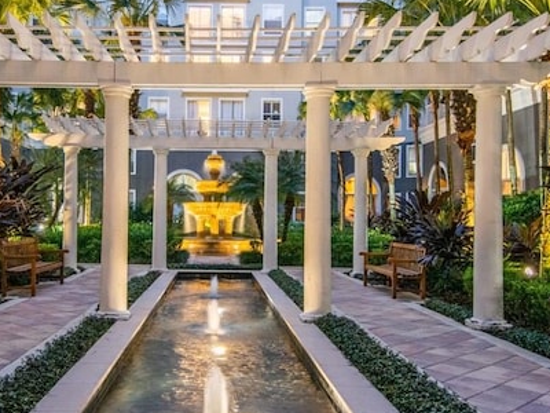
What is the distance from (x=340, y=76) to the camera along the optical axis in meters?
7.40

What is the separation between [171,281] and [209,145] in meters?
3.35

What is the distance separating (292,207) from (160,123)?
7077 mm

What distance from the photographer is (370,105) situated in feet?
63.9

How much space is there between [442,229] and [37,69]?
6.89 metres

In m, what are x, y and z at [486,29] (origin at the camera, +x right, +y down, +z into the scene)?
(2.27, -1.91, 6.43)

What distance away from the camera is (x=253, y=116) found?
97.2ft

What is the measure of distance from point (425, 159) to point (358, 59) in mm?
21213

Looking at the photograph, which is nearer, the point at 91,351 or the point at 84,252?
the point at 91,351

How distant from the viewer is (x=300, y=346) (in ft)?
20.5

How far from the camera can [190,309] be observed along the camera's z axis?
9.29 metres

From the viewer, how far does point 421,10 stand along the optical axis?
13.8 meters

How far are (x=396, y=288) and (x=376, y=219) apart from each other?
12.4 meters

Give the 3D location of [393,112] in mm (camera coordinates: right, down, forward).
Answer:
(4211, -3364, 20807)

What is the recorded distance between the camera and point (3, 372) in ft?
15.3

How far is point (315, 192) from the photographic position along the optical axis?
24.8 feet

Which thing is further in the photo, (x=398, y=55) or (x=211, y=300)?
(x=211, y=300)

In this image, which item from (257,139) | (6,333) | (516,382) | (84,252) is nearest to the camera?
(516,382)

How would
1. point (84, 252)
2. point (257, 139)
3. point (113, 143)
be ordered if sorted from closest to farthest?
point (113, 143)
point (257, 139)
point (84, 252)

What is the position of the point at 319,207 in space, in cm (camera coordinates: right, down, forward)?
(58, 1, 759)

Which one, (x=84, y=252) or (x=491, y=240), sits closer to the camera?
(x=491, y=240)

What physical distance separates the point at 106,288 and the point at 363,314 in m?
3.70

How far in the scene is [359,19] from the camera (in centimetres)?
638
